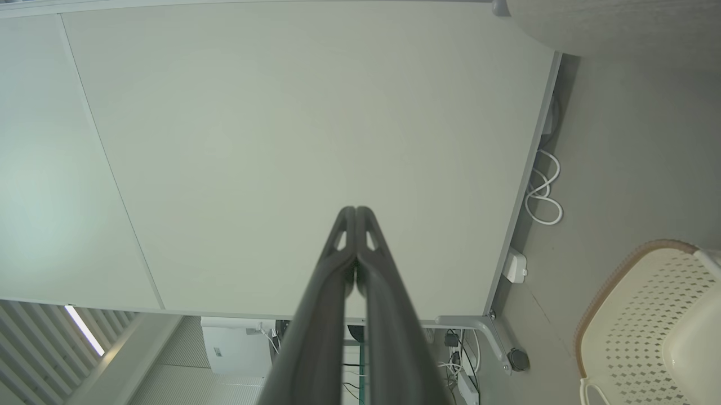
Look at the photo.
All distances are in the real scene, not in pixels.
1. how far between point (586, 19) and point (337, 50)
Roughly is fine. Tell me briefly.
Around 50 cm, point to point.
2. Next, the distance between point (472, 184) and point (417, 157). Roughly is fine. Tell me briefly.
~18 cm
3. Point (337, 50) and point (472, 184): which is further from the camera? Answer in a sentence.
It's point (472, 184).
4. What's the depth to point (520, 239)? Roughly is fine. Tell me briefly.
Around 90 cm.
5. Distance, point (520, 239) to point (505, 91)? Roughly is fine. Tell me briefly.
~49 cm
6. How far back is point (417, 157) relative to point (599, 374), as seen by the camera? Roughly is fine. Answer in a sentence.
I'd say 31 cm.
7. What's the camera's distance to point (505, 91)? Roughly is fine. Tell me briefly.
Estimated at 65 cm.
